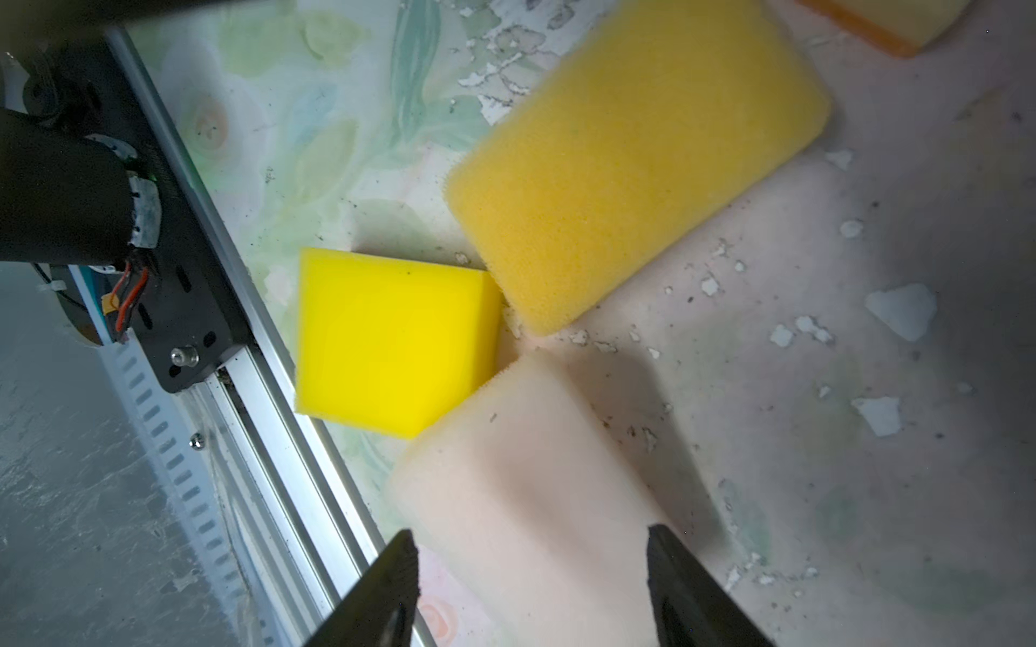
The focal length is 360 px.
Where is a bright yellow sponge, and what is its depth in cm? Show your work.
Location: (393, 341)
Endpoints: (298, 335), (497, 361)
Span in pixels = sqrt((497 - 298)^2 + (361 - 335)^2) = 201 px
Actual span ≈ 8.8 cm
Distance = focal length * actual span / span in pixels = 360 * 8.8 / 201 = 15.8 cm
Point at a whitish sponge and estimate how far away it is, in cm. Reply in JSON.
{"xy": [533, 476], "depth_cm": 13.1}
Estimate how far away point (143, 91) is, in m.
0.207
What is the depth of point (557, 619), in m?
0.130
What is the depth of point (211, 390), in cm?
21.8
